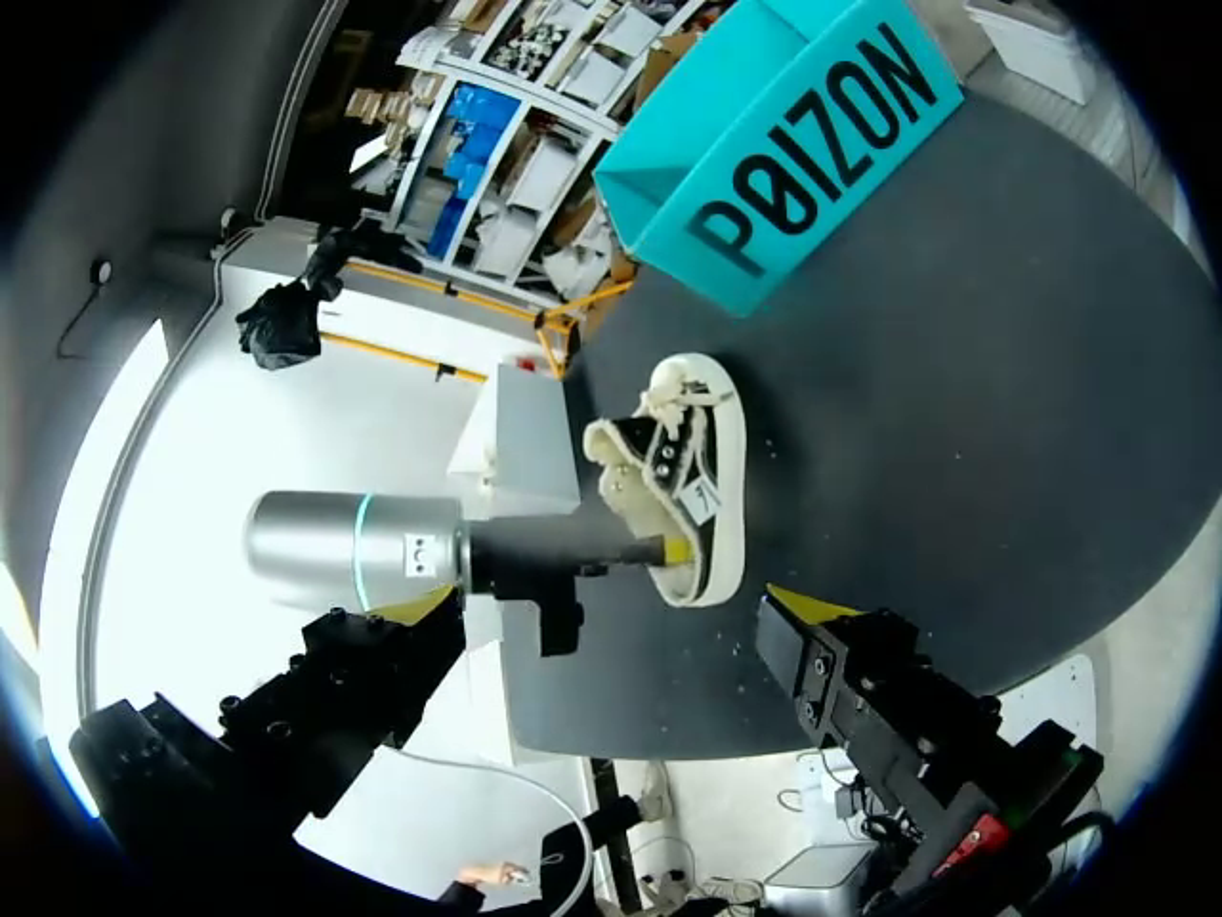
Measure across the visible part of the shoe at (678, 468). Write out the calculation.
Real size ~ 21.3 cm
Opposite edges: (649, 389), (727, 601)
Size in the image = sqrt((727 - 649)**2 + (601 - 389)**2) = 226 px
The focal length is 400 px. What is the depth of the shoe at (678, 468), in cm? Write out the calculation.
Distance = focal length * real size / size in the image = 400 * 21.3 / 226 = 37.7 cm
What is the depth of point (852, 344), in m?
0.290
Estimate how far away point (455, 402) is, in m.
2.186
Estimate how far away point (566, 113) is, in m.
1.465
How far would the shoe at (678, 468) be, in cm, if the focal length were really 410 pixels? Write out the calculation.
Distance = focal length * real size / size in the image = 410 * 21.3 / 226 = 38.6 cm
